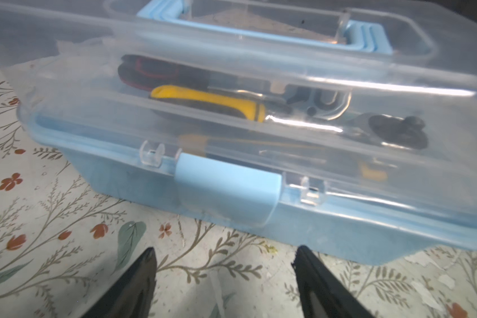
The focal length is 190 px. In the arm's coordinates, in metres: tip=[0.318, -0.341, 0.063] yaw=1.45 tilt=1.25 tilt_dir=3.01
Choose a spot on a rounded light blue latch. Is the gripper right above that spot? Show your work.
Rounded light blue latch: pixel (228, 191)
Where the gripper would land: (221, 284)
Offset right in the image ≈ 0.001 m
Offset up in the image ≈ 0.017 m
Image right, in the arm's axes = (cos(yaw), sin(yaw)) = (cos(1.45), sin(1.45)) = (0.121, 0.993)
Image up, in the arm's axes = (-sin(yaw), cos(yaw)) = (-0.993, 0.121)
Move = offset right · image right + offset up · image up = 0.001 · (0.121, 0.993) + 0.017 · (-0.993, 0.121) = (-0.017, 0.003) m
New position = tip + move = (0.318, -0.341) + (-0.017, 0.003) = (0.301, -0.338) m
Distance to move = √((-0.017)² + 0.003²) = 0.017 m
Lined up (within 0.02 m)? 0.017 < 0.02, so yes
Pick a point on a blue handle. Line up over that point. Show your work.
Blue handle: pixel (365, 34)
Where the gripper would land: (221, 284)
Offset right in the image ≈ 0.064 m
Offset up in the image ≈ 0.068 m
Image right, in the arm's axes = (cos(yaw), sin(yaw)) = (cos(1.45), sin(1.45)) = (0.121, 0.993)
Image up, in the arm's axes = (-sin(yaw), cos(yaw)) = (-0.993, 0.121)
Move = offset right · image right + offset up · image up = 0.064 · (0.121, 0.993) + 0.068 · (-0.993, 0.121) = (-0.060, 0.072) m
New position = tip + move = (0.318, -0.341) + (-0.060, 0.072) = (0.258, -0.269) m
Distance to move = √((-0.060)² + 0.072²) = 0.094 m
Lined up before the move (within 0.02 m)? 0.094 ≥ 0.02, so no
